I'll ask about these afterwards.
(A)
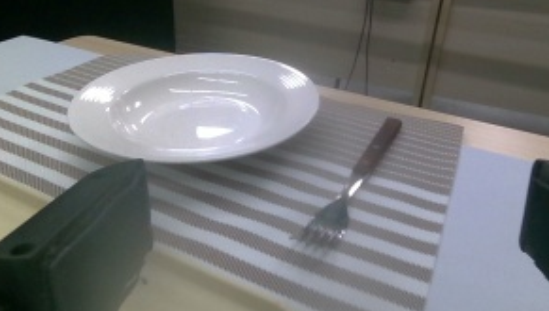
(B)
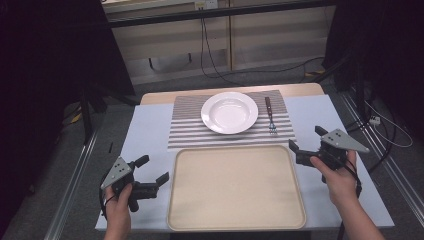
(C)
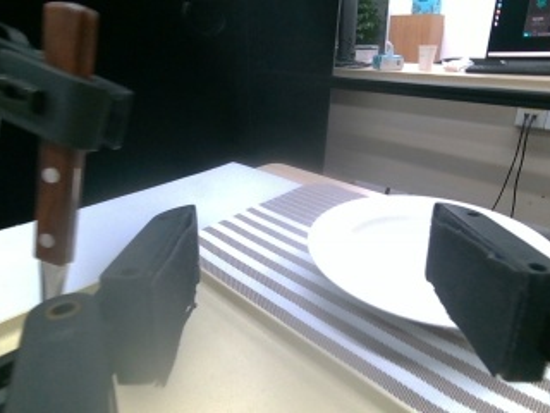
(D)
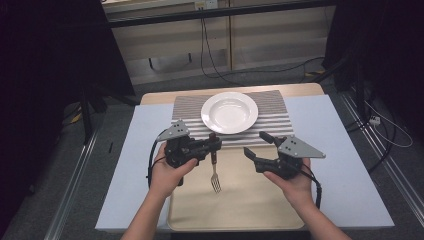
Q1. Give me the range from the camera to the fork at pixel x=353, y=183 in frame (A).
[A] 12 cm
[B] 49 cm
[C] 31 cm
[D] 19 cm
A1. C

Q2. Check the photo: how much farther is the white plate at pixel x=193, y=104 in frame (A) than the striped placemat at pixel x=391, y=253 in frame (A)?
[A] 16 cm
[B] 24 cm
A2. A

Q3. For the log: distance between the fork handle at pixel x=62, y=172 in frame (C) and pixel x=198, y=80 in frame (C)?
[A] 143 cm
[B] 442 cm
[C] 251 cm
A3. A

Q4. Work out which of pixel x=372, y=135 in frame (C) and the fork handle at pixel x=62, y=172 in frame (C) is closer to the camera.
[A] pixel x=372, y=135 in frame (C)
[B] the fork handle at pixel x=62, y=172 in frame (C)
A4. B

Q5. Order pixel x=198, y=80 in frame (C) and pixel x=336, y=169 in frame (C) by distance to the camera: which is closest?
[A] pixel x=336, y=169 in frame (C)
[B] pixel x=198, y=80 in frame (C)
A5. B

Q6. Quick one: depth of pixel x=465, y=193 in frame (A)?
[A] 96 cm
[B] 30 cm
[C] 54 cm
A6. B

